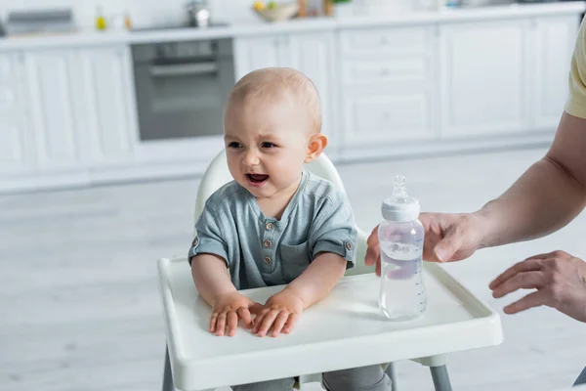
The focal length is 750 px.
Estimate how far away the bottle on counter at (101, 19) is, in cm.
464.1
